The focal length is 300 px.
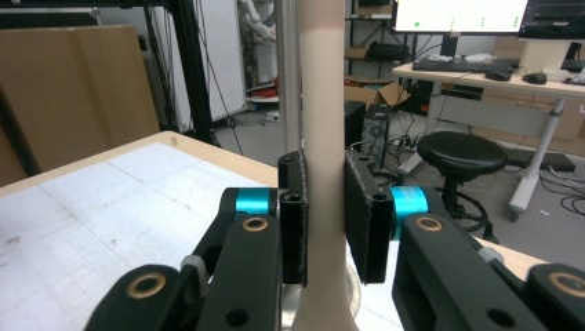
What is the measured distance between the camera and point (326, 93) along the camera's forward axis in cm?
9.2

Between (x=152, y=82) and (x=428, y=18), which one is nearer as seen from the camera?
(x=428, y=18)

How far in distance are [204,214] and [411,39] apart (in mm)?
3252

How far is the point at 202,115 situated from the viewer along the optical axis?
1584mm

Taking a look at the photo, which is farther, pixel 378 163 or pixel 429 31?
pixel 378 163

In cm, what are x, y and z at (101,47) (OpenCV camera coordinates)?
(-111.6, -68.8, 174.1)

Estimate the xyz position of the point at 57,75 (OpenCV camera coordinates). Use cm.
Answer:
(-125.4, -48.1, 158.8)

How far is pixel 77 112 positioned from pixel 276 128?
1479 mm

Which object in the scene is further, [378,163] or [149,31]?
[378,163]

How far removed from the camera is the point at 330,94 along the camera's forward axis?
93 mm

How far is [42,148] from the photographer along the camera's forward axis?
1.594 m

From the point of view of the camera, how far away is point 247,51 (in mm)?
3116

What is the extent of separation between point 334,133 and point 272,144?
2.317 m

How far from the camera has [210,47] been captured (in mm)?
2410

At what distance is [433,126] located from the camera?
1.932 m

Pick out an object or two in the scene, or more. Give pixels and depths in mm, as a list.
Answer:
- handle [323,138]: 95 mm

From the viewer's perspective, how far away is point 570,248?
49.66 inches

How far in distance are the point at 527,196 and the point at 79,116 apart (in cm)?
245.3
